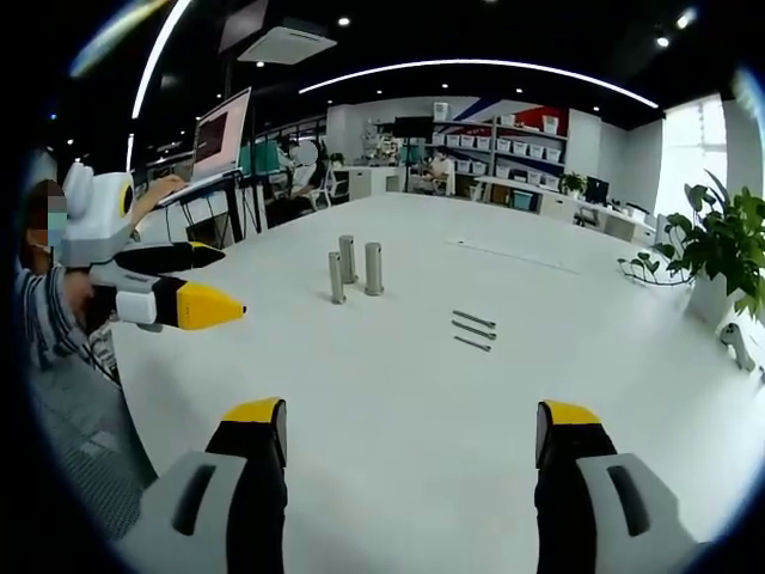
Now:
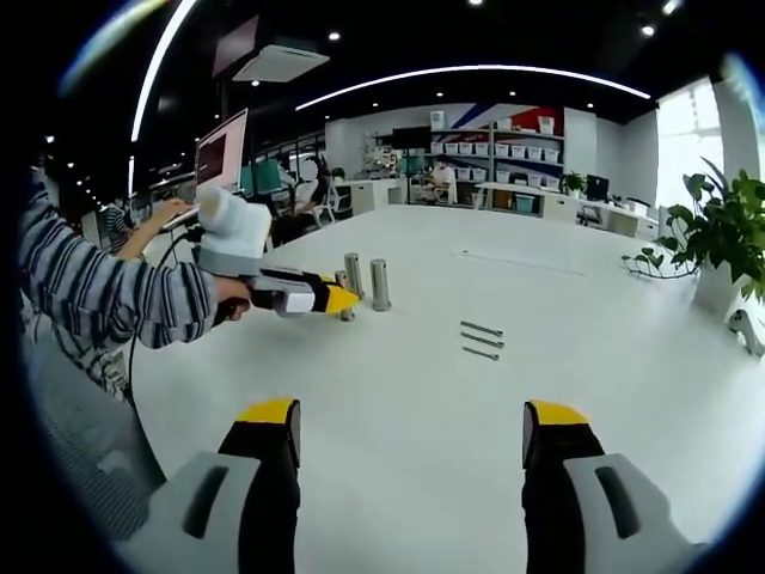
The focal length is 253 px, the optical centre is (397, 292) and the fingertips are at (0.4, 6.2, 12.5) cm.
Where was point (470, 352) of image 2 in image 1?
[462, 342]
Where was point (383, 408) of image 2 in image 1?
[371, 394]
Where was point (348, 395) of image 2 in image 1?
[336, 379]
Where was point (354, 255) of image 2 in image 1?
[349, 237]
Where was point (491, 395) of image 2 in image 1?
[483, 387]
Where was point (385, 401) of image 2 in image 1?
[374, 386]
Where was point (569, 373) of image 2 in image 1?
[561, 370]
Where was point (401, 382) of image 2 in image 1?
[390, 368]
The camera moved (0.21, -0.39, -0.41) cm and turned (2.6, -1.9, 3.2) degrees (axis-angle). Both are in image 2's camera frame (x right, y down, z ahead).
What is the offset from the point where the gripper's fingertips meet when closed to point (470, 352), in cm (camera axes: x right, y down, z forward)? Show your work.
Match in image 1: (462, 342)
Lens distortion: small
Without the rotation = (462, 342) rotated by (-2.6, 1.9, -3.2) degrees = (475, 351)
Disparity in x = 475 - 470 = 5 px, too small to triangulate
Estimated depth ≈ 24.8 cm
Right of the camera ≈ 7.5 cm
Down from the camera ≈ 6.2 cm
From the fingertips = (right, down, depth) - fingertips = (7.5, 6.2, 24.8) - (0.4, 6.2, 12.5) = (7.1, 0.0, 12.3) cm
Would closing now pinch that exact spot? no
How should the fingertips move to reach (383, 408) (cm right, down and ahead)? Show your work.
Match in image 1: (371, 394)
Lens distortion: small
Without the rotation = (371, 394) rotated by (-2.6, 1.9, -3.2) degrees = (385, 408)
Disparity in x = 385 - 383 = 2 px, too small to triangulate
Estimated depth ≈ 19.1 cm
Right of the camera ≈ -1.2 cm
Down from the camera ≈ 9.5 cm
From the fingertips = (right, down, depth) - fingertips = (-1.2, 9.5, 19.1) - (0.4, 6.2, 12.5) = (-1.6, 3.3, 6.6) cm
Would closing now pinch that exact spot? no
